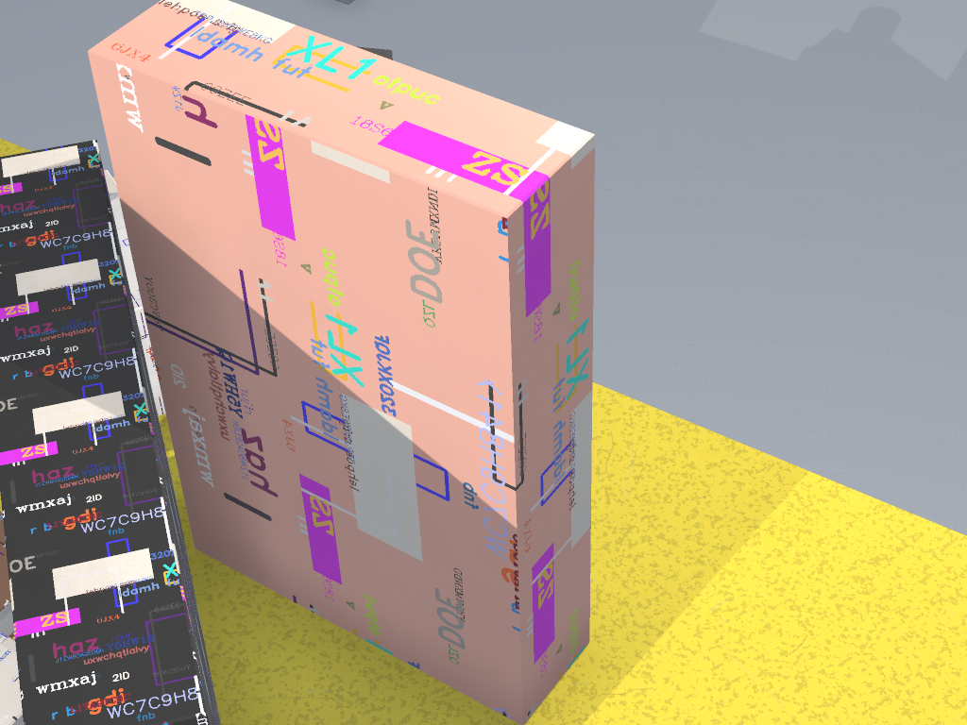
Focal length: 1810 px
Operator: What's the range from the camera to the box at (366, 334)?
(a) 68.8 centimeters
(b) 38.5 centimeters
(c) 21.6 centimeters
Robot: (a) 68.8 centimeters
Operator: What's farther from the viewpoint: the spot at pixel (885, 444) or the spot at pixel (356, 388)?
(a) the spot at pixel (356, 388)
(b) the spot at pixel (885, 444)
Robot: (b) the spot at pixel (885, 444)
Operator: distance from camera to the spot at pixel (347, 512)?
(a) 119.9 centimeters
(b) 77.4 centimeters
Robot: (b) 77.4 centimeters
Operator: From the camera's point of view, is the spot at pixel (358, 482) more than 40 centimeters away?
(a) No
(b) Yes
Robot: (b) Yes
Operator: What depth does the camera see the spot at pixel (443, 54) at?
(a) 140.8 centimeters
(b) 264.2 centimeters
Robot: (b) 264.2 centimeters
